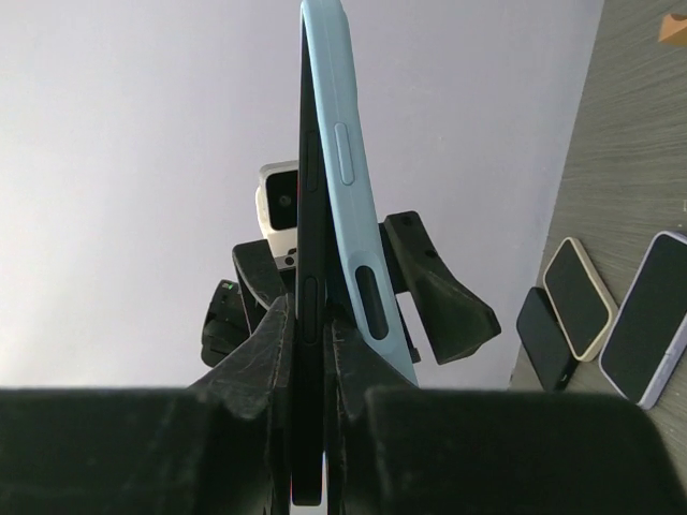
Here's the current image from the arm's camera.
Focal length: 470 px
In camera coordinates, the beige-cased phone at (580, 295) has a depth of 536 mm.
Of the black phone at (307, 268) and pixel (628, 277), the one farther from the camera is pixel (628, 277).
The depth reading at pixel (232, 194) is 732 mm.
